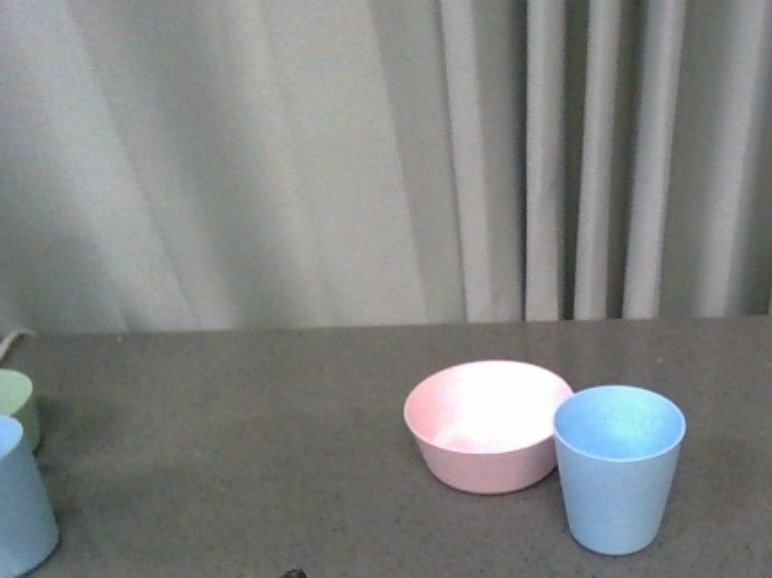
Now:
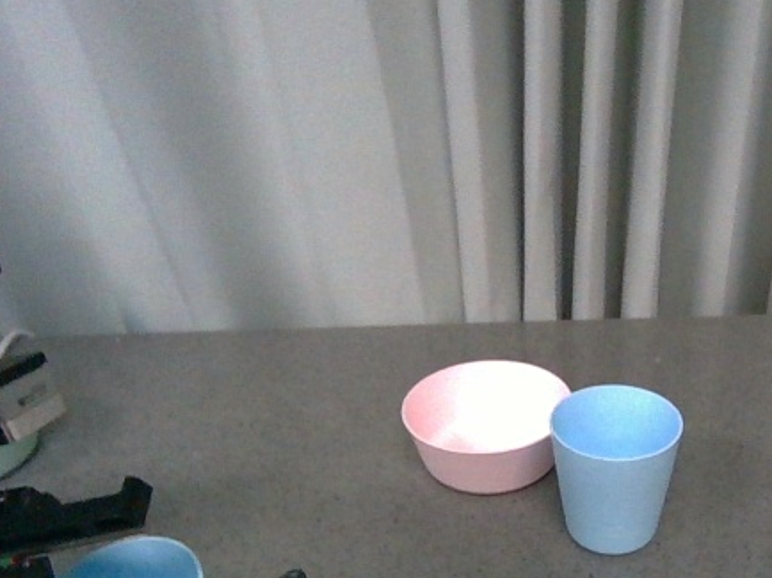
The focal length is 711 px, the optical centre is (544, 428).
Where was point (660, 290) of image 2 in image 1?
[662, 291]
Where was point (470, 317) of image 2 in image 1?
[472, 317]
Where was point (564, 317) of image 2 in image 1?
[566, 317]
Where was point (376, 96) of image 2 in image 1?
[378, 96]
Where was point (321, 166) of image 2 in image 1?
[323, 165]
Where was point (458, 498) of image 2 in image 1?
[460, 499]
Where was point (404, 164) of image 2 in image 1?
[407, 164]
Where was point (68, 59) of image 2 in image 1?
[71, 58]
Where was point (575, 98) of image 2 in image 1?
[578, 99]
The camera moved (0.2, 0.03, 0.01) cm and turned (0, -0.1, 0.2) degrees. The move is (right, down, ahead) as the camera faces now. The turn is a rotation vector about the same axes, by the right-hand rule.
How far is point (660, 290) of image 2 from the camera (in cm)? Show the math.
Match in image 1: (662, 291)
Lens distortion: small
Corrected for the turn = (662, 291) rotated by (0, 0.1, -0.2) degrees = (663, 291)
Shift in x = 663 - 660 = 3 px, too small to triangulate
Depth ≈ 72.0 cm
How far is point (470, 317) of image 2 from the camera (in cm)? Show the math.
Match in image 1: (472, 317)
Lens distortion: small
Corrected for the turn = (472, 317) rotated by (0, 0.1, -0.2) degrees = (473, 317)
Shift in x = 473 - 470 = 3 px, too small to triangulate
Depth ≈ 72.9 cm
